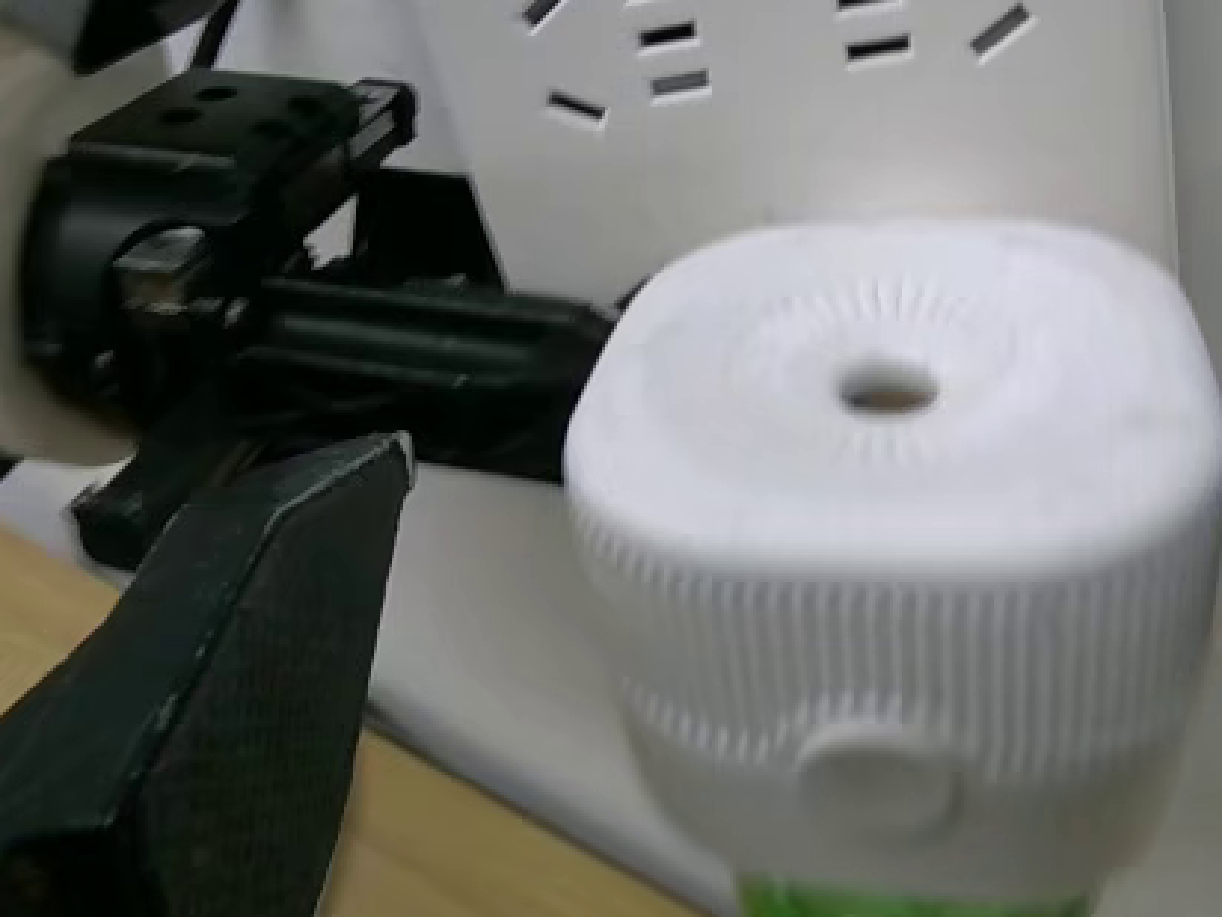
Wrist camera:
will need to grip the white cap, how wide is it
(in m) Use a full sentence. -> The white cap has a width of 0.049 meters.
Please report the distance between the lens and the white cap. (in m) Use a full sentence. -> By my estimate, the white cap is 0.092 meters from the camera.
